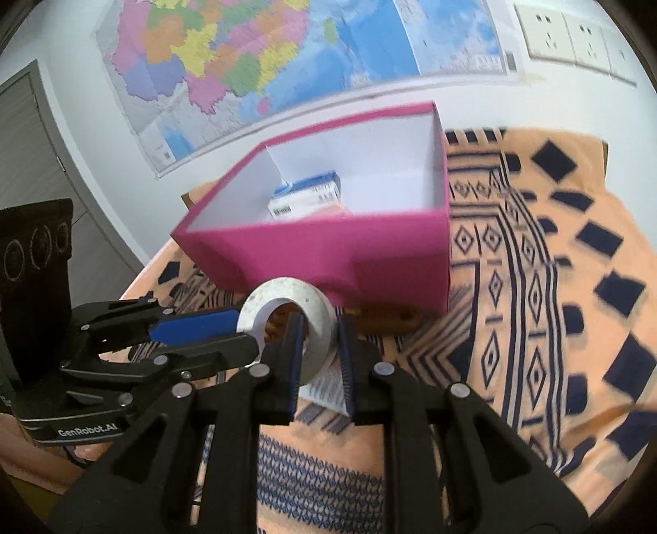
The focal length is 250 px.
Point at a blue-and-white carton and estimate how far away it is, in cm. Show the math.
Location: (306, 197)
Edges: (268, 207), (340, 187)
Span in the image = √((340 - 268)² + (207 - 187)²) = 75 px
True span ≈ 11.3 cm
Depth = focal length × true span / span in the image = 250 × 11.3 / 75 = 37.7 cm
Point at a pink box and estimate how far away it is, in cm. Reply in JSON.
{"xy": [329, 255], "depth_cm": 18.2}
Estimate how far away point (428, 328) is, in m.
0.18
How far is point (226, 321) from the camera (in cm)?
14.1
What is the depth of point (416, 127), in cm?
29.3
